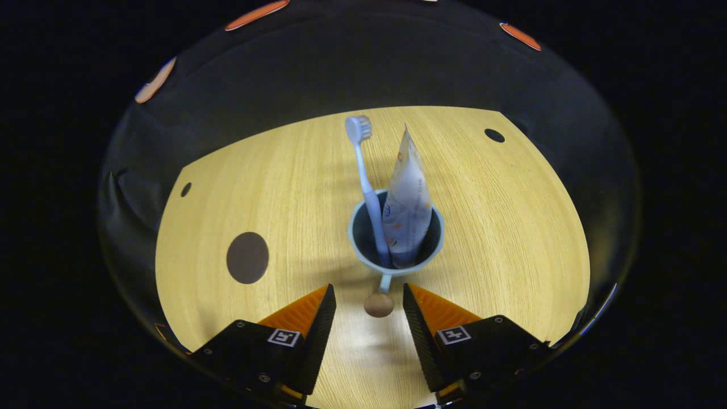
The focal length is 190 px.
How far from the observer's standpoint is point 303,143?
0.331 m

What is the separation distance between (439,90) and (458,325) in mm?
464

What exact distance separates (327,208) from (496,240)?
0.249m

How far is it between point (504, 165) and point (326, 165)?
334 mm

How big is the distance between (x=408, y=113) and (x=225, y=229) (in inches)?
18.08

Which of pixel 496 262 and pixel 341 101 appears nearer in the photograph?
pixel 496 262

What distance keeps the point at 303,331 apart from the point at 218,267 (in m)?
0.258

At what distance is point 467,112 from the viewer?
0.350 m

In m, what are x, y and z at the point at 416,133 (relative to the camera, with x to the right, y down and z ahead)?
(0.100, -0.166, 0.315)

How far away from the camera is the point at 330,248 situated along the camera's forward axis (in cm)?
22.5

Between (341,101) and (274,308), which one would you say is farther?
(341,101)

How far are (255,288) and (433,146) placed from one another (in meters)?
0.390

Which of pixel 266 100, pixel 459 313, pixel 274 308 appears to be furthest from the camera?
pixel 266 100

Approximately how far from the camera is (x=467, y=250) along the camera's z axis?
0.205 meters

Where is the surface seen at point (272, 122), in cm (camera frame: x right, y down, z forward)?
(-23.4, -24.9, 37.0)

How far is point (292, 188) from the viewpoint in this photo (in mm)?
278

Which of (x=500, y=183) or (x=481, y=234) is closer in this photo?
(x=481, y=234)

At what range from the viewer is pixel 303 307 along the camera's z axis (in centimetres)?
10.9

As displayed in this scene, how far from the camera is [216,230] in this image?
254mm

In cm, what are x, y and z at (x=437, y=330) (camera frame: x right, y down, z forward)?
(3.9, 7.3, 7.1)

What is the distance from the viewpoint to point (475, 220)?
224 millimetres

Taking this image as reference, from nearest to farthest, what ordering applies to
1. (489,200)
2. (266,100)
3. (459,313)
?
(459,313), (489,200), (266,100)

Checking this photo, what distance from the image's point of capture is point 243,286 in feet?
0.669
